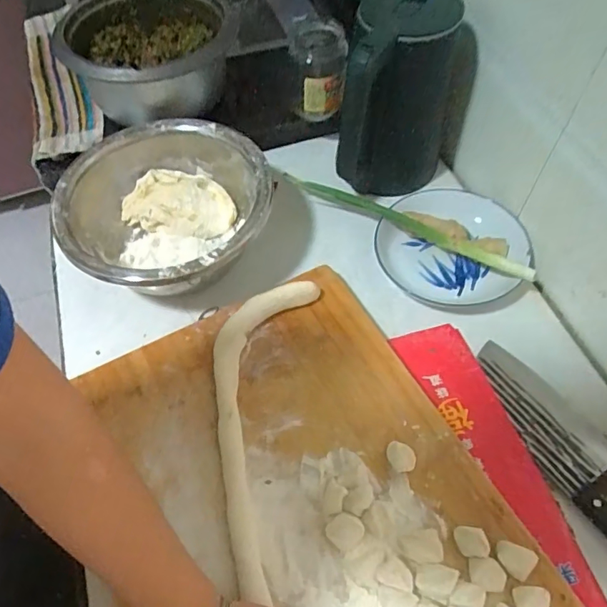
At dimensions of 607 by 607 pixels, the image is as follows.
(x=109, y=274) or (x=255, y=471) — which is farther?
(x=109, y=274)

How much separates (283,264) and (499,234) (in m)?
0.29

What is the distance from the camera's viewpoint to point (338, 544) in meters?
0.44

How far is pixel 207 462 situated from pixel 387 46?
51.1cm

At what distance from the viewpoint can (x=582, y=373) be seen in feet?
1.92

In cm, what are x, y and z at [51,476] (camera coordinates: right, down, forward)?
(-16.3, 11.2, 29.7)

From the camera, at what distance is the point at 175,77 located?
25.83 inches

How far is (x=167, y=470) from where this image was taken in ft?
1.64

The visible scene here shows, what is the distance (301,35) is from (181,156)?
23.4 cm

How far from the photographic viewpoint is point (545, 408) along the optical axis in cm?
55.5

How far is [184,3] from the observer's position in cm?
78.9

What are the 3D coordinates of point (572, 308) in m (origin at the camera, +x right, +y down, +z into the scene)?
(0.317, 0.008, 0.605)

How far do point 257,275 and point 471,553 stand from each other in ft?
1.40

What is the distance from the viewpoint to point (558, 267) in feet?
2.01

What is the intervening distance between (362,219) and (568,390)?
33.8cm

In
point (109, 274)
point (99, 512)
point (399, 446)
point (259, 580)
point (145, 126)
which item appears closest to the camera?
point (99, 512)

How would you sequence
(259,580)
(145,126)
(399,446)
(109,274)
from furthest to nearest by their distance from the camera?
(145,126) > (109,274) > (399,446) > (259,580)

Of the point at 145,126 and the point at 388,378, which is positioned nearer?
the point at 388,378

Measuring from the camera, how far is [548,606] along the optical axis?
0.42 meters

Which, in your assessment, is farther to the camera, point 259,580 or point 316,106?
point 316,106

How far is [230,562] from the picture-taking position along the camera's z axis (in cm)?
44.9

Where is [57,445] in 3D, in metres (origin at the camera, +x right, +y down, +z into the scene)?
(-0.154, 0.089, 0.290)

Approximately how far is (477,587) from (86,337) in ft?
1.73
